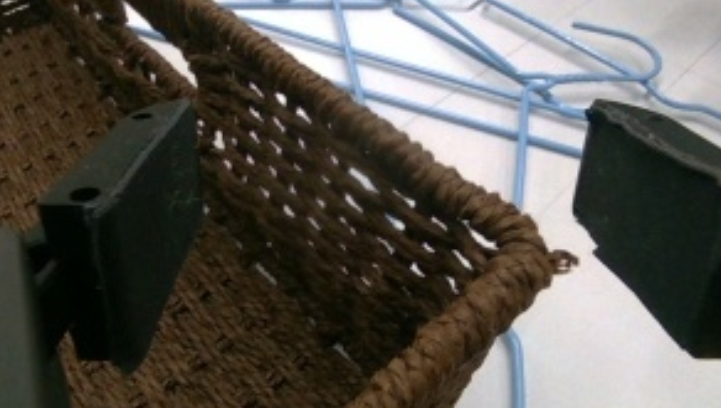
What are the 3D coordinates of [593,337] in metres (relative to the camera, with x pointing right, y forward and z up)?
(0.099, 0.231, -0.057)

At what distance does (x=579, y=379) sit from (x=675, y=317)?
0.149 metres

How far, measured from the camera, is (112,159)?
3.27 inches

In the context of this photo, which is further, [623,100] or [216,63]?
[623,100]

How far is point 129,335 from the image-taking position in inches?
3.17

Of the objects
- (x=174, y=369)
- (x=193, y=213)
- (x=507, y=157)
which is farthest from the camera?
(x=507, y=157)

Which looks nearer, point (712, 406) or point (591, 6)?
point (712, 406)

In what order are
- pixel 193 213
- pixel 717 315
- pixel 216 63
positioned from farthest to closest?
pixel 216 63, pixel 193 213, pixel 717 315

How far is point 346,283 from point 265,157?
2.11 inches

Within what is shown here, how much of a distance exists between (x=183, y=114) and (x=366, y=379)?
0.145 m

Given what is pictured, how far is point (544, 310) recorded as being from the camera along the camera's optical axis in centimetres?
23.9

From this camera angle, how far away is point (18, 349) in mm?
56

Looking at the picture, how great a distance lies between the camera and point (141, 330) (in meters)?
0.083

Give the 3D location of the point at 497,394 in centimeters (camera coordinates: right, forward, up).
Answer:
(5.4, 21.4, -7.4)

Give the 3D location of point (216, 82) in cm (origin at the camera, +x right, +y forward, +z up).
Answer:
(-5.3, 19.6, 4.5)

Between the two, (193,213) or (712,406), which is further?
(712,406)

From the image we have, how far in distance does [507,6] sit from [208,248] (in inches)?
11.16

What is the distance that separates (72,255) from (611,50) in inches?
15.16

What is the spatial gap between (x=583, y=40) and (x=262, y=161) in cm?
28.6

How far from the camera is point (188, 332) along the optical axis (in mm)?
220

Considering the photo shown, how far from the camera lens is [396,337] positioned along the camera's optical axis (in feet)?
0.579

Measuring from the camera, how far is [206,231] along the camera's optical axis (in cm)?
25.2

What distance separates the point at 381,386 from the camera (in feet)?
0.305
